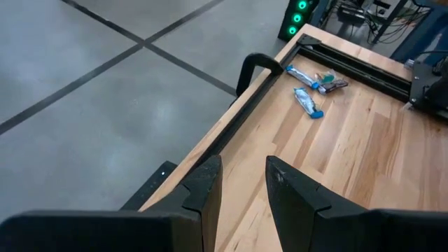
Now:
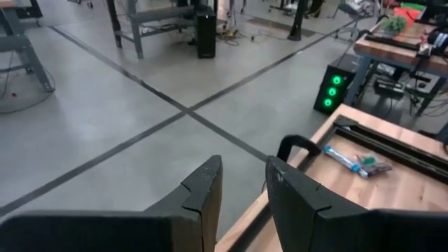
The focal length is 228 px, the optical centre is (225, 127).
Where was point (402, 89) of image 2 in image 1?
[364, 15]
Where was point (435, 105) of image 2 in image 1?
[390, 32]
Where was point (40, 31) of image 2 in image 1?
out of view
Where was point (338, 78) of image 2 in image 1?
[304, 3]
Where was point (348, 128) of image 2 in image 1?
[310, 47]
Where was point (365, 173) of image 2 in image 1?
[324, 89]
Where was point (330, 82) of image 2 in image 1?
[296, 8]
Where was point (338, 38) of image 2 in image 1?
out of view
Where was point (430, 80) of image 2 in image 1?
[389, 6]
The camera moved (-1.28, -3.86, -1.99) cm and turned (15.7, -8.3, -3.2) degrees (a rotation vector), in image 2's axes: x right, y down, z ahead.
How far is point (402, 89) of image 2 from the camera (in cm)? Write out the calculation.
In image 1: (364, 15)
Lens distortion: small
With the camera's turn undone = (364, 15) rotated by (-15.7, 8.3, 3.2) degrees = (403, 86)
Parallax in y = 86 − 89 = -3 px, too small to triangulate
Depth by eye ≈ 208.6 cm
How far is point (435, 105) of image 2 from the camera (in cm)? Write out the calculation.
In image 1: (390, 32)
Lens distortion: small
With the camera's turn undone = (390, 32) rotated by (-15.7, 8.3, 3.2) degrees = (435, 103)
Parallax in y = 103 − 105 = -2 px, too small to triangulate
Depth by eye ≈ 227.7 cm
